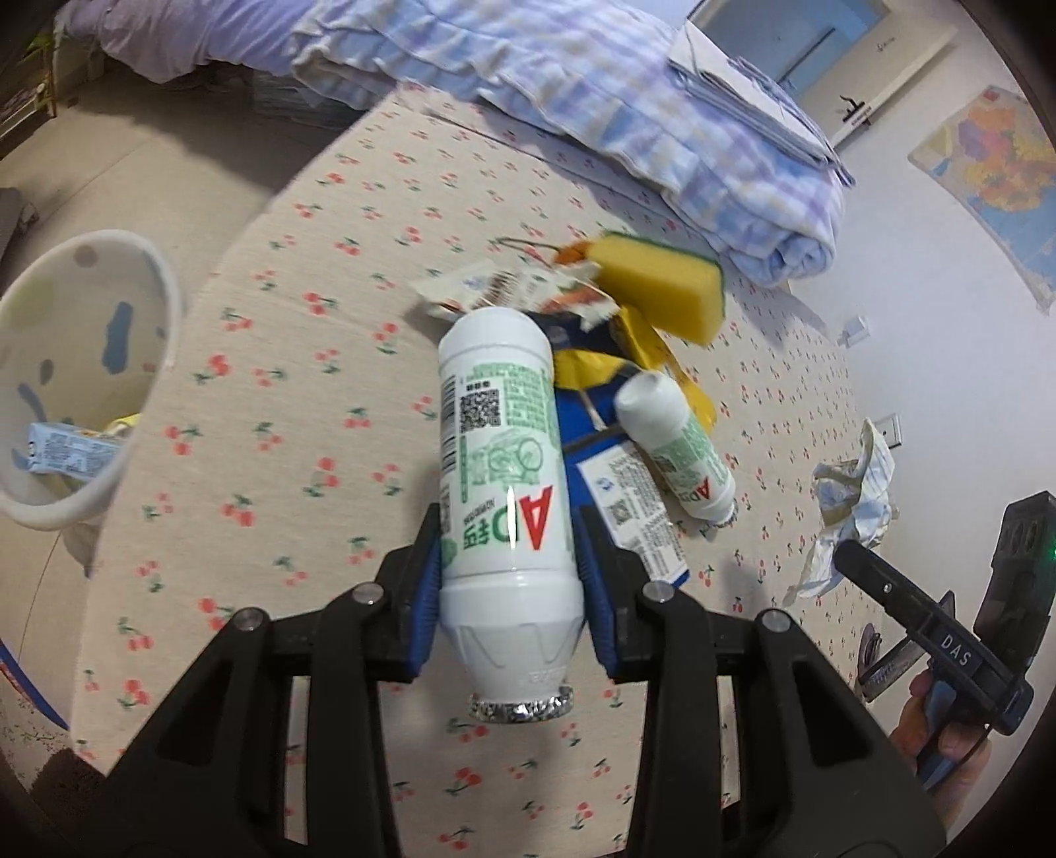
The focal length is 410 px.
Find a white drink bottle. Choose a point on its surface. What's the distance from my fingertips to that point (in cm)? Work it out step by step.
Where the fingertips would meet: at (511, 521), depth ≈ 13.1 cm
White drink bottle: at (501, 462), depth ≈ 9.6 cm
Ahead = object depth - fingertip depth = 9.6 - 13.1 = -3.5 cm
Right of the fingertips ≈ -0.2 cm
Down from the fingertips ≈ -2.4 cm
Distance = √(ahead² + right² + down²) = √((-3.5)² + (-0.2)² + (-2.4)²) = 4.2 cm
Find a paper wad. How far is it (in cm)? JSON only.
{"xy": [851, 501], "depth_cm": 15.0}
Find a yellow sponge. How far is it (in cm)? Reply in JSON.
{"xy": [667, 283], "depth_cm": 21.5}
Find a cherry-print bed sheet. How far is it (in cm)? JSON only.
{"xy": [297, 344], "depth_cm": 17.6}
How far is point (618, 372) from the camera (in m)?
0.204
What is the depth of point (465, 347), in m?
0.113
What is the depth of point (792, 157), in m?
0.297
